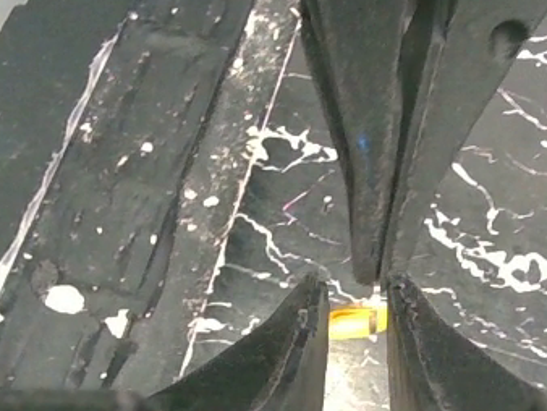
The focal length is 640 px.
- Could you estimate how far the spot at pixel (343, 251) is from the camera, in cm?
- 35.7cm, roughly.
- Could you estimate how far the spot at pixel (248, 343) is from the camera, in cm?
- 10.0cm, roughly.
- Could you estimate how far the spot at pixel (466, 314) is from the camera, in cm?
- 35.6cm, roughly.
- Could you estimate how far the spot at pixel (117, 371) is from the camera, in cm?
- 32.9cm, roughly.
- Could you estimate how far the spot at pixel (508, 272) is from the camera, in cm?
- 36.7cm, roughly.
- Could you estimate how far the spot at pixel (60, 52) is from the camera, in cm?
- 37.0cm, roughly.
